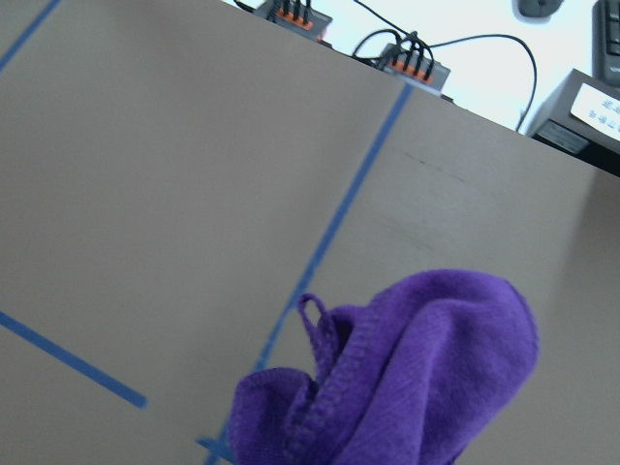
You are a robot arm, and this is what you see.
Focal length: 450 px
Operator: Can you see whether the spot at (x=477, y=43) or the spot at (x=595, y=328) is farther from the camera?
Robot: The spot at (x=477, y=43)
Operator: What depth would a depth sensor at the camera report for the spot at (x=150, y=158) (centimeters)?
Robot: Approx. 45.1 cm
Operator: Determine whether the spot at (x=346, y=209) is positioned at a distance of less than 100 cm from the camera. Yes or no?
Robot: Yes
Operator: camera to the spot at (x=245, y=65) distance pls
I need it in centimeters.
Robot: Approx. 48.5 cm
Operator: i need the depth for the spot at (x=403, y=98)
I need it in centimeters.
Robot: Approx. 47.5 cm
Operator: Find the distance between the spot at (x=550, y=268) and the camera. I need it in centimeters.
Robot: Approx. 42.3 cm
